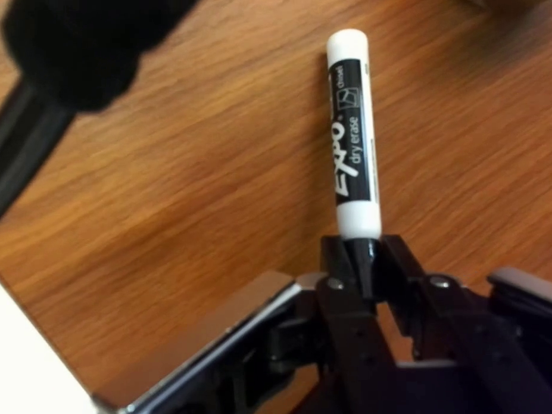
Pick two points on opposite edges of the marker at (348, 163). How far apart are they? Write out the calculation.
Physical size ≈ 1.6 cm
Opposite edges: (334, 165), (375, 162)
Size in pixels = √((375 − 334)² + (165 − 162)²) = 41 px
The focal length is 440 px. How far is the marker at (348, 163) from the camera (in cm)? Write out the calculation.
Distance = focal length × physical size ÷ size in pixels = 440 × 1.6 ÷ 41 = 17.2 cm
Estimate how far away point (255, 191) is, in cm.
20.0
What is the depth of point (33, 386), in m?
0.188
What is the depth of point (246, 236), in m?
0.201
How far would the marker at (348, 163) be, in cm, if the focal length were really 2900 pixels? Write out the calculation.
Distance = focal length × physical size ÷ size in pixels = 2900 × 1.6 ÷ 41 = 113.2 cm
